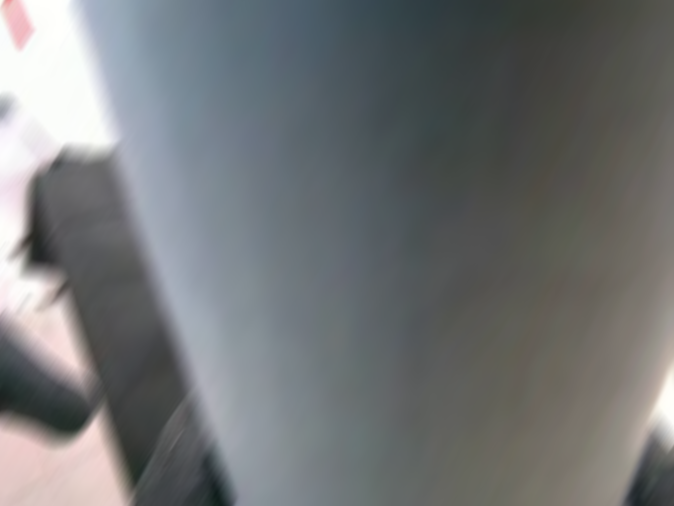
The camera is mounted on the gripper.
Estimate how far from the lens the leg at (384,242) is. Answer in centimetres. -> Approximately 4.9 cm.
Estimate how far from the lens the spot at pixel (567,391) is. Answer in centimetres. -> It's roughly 5.4 cm from the lens.
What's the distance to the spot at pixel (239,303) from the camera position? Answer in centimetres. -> I'd estimate 5.6 cm.
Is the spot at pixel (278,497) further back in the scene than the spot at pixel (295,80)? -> yes
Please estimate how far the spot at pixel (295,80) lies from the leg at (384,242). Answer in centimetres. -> Looks like 1.7 cm.
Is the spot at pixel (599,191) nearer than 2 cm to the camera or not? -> no
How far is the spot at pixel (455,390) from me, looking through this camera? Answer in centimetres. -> 5.4 cm or so.
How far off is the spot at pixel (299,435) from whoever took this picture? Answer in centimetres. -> It's 6.1 cm away.
